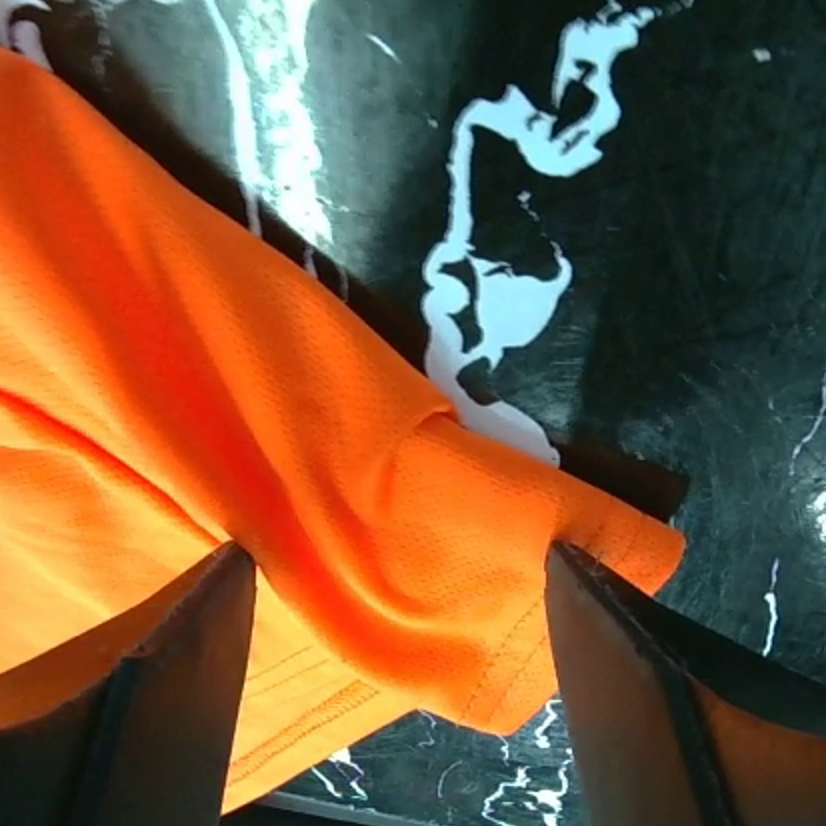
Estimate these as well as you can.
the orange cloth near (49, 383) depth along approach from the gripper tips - 2.1 cm
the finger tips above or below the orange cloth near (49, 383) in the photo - below
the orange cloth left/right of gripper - left
